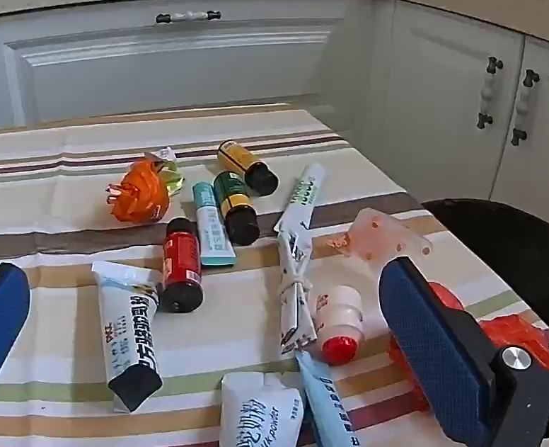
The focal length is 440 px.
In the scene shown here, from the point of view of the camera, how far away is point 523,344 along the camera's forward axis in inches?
7.31

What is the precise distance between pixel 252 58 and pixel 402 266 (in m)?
0.784

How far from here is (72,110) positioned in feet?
2.406

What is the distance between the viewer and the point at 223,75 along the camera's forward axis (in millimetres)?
813

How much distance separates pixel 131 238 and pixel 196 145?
16.8 cm

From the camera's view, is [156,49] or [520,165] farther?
[156,49]

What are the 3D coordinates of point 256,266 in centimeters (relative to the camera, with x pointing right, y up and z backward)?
(-1.2, -2.8, -28.9)

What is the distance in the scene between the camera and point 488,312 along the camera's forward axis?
253 millimetres

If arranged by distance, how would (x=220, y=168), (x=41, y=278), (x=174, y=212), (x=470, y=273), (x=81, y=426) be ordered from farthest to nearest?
(x=220, y=168) > (x=174, y=212) > (x=470, y=273) > (x=41, y=278) > (x=81, y=426)

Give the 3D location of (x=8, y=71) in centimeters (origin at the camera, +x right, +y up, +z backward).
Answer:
(-47.7, 26.2, -64.1)

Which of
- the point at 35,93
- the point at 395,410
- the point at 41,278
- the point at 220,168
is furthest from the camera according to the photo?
the point at 35,93

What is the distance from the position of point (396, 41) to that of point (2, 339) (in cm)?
89.9

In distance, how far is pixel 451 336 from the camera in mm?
87

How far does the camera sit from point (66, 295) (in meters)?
0.246

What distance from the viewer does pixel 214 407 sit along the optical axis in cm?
19.7

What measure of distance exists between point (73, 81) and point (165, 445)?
0.713 metres

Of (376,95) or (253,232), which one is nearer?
(253,232)

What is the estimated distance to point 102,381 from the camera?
20.0 cm

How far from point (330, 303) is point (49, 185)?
270 mm

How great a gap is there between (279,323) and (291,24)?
719 millimetres

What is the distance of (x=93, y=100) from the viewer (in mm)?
739

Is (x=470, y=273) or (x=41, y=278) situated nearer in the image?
(x=41, y=278)

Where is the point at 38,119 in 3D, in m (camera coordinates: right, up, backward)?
(-0.444, 0.187, -0.715)
